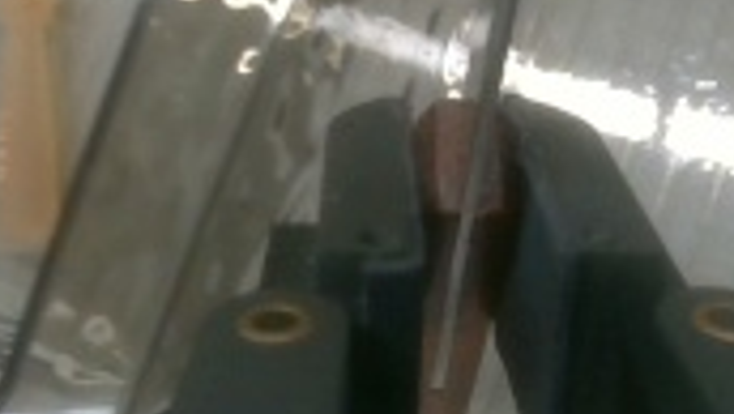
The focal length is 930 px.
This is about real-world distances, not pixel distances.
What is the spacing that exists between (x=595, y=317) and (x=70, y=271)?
0.121 m

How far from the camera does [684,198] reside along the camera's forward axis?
20.3 centimetres

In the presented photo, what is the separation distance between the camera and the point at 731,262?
0.650 feet

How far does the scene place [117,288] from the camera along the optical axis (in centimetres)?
18.7

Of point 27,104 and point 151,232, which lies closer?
point 151,232

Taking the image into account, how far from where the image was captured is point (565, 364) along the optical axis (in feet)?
0.253

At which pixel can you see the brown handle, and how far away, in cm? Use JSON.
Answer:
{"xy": [450, 236], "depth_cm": 9.0}

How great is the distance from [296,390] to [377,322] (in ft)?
0.039

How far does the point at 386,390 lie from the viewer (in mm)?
76

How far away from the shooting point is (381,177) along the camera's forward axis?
88 mm

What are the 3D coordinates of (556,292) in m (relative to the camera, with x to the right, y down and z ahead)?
(0.015, 0.007, 0.076)

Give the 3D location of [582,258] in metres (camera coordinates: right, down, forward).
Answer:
(0.017, 0.004, 0.075)

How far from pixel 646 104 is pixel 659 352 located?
0.149 metres

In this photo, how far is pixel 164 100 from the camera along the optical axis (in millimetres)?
180

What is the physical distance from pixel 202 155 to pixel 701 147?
0.109m

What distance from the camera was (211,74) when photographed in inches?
7.58
